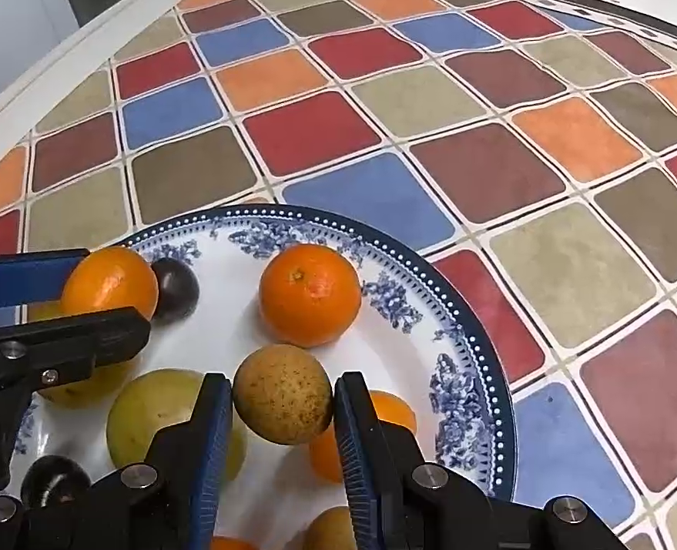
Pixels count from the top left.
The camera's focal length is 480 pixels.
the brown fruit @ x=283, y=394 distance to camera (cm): 11.0
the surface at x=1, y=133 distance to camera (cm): 31.9
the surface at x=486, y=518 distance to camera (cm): 6.8
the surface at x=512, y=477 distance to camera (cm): 14.3
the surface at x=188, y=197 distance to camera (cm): 25.0
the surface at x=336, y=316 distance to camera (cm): 17.5
